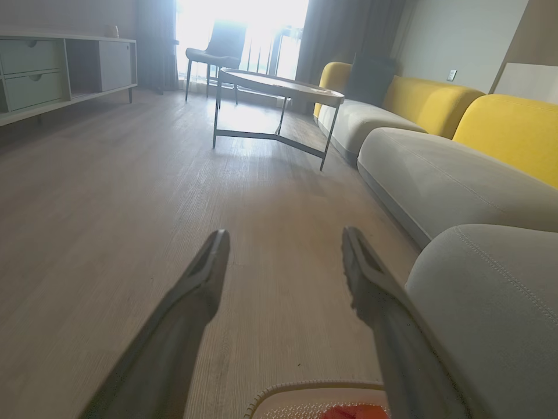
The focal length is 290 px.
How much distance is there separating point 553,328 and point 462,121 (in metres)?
1.71

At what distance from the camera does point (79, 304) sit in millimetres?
701

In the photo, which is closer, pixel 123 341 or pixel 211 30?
pixel 123 341

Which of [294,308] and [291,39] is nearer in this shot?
[294,308]

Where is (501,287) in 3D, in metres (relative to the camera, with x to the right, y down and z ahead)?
(0.404, 0.142, 0.493)

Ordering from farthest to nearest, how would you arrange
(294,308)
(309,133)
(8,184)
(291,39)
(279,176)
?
1. (291,39)
2. (309,133)
3. (279,176)
4. (8,184)
5. (294,308)

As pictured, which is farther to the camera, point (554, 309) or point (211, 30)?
point (211, 30)

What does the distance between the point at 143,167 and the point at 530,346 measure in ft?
5.02

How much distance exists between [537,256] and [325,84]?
2838 millimetres

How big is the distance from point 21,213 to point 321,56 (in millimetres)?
3630

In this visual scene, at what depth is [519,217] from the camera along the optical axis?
31.49 inches

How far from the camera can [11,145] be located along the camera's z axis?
55.12 inches

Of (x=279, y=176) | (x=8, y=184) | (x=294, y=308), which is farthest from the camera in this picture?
(x=279, y=176)

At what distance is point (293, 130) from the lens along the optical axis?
2.64m

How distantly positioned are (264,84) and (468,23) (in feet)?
7.36

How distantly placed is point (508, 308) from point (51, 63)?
2056 mm

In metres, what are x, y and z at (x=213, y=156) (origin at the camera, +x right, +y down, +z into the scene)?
(-0.395, -0.321, 1.714)

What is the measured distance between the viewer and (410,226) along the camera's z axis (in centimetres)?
118.1

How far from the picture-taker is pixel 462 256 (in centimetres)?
58.7

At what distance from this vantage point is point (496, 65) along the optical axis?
2044 mm

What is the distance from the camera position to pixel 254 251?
0.99 m

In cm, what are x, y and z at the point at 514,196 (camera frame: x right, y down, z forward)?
(74.3, -3.9, 84.7)

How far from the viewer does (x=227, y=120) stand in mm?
2473
